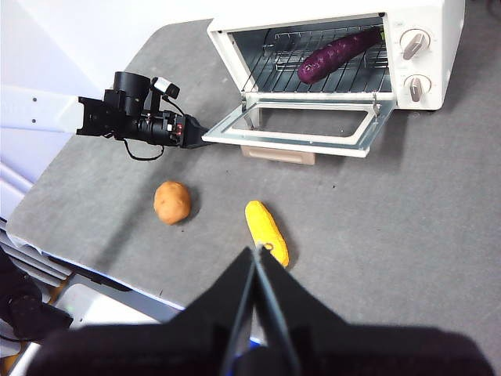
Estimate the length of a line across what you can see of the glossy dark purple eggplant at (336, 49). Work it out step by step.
Real span ≈ 3.9 cm
Endpoints: (332, 42), (345, 63)
Span in pixels = √((345 - 332)² + (63 - 42)²) = 25 px
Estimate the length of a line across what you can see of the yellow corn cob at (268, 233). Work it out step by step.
Real span ≈ 4.4 cm
Endpoints: (253, 242), (279, 228)
Span in pixels = √((279 - 253)² + (242 - 228)²) = 30 px
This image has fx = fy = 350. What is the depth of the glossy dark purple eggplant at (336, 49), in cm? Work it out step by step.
Distance = focal length · real span / span in pixels = 350 · 3.9 / 25 = 54.6 cm
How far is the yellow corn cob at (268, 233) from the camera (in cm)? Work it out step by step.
Distance = focal length · real span / span in pixels = 350 · 4.4 / 30 = 51.3 cm
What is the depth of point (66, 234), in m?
0.75
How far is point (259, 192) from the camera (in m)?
0.62
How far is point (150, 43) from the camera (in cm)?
112.1
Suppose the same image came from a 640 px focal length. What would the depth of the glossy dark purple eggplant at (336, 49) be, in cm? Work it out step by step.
Distance = focal length · real span / span in pixels = 640 · 3.9 / 25 = 99.8 cm
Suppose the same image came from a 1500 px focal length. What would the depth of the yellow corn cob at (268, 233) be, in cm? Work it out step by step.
Distance = focal length · real span / span in pixels = 1500 · 4.4 / 30 = 220.0 cm
